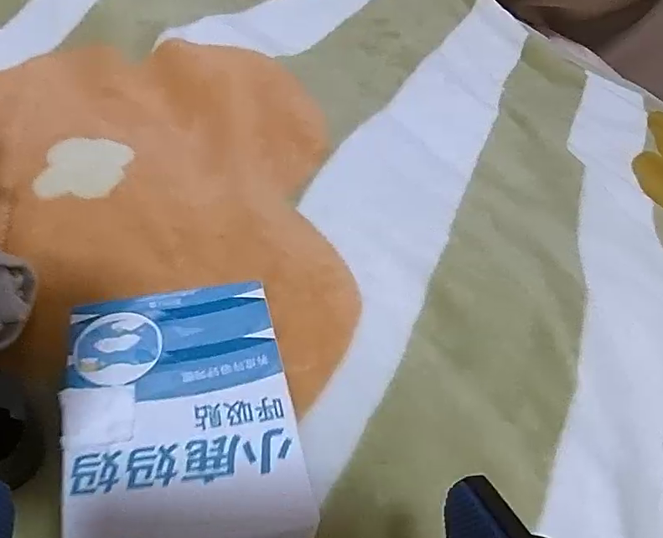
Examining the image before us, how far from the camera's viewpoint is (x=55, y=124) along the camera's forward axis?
0.738 ft

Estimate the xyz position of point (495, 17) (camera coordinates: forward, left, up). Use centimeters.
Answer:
(50.3, -19.3, 27.8)

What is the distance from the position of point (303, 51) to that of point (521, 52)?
26.5cm

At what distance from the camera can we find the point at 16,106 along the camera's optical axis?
0.230m

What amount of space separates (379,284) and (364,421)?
57 millimetres

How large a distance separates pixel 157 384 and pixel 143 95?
193 millimetres

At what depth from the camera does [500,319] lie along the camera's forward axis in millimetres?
200

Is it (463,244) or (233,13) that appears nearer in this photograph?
(463,244)

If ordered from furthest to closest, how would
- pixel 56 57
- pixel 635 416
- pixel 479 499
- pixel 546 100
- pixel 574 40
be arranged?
pixel 574 40 > pixel 546 100 > pixel 56 57 > pixel 635 416 > pixel 479 499

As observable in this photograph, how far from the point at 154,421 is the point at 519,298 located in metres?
0.154

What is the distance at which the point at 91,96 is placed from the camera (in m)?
0.255

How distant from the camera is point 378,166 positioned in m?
0.263

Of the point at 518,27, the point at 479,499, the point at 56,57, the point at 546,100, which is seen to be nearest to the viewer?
the point at 479,499

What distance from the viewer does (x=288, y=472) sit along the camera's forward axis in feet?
0.399

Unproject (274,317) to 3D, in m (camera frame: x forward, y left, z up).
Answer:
(0.184, 0.020, -0.017)

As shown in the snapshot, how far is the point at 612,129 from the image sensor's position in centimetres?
41.9

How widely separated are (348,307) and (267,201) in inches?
2.48

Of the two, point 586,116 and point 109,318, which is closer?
point 109,318

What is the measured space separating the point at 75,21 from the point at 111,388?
295mm

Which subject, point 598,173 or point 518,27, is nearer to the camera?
point 598,173

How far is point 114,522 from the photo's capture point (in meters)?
0.105

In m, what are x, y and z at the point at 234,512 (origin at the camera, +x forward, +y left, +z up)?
(0.112, 0.022, -0.058)

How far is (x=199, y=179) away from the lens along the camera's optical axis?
0.220m
